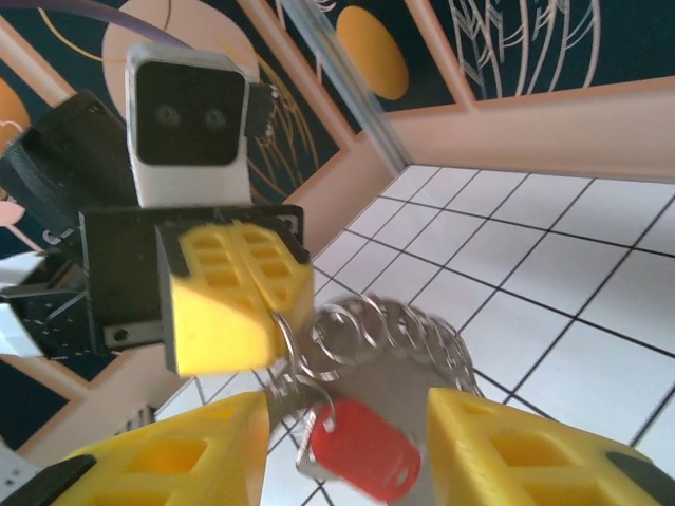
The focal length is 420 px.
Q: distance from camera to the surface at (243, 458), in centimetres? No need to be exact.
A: Estimated at 7 cm.
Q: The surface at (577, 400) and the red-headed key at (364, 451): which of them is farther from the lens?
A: Looks like the surface at (577, 400).
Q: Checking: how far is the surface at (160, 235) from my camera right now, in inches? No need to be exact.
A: The camera is 6 in from the surface at (160, 235).
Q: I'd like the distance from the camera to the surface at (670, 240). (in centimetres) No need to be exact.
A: Roughly 41 cm.
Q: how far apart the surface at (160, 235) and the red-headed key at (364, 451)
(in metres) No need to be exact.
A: About 0.10 m.
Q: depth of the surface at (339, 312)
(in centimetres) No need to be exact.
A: About 13 cm.
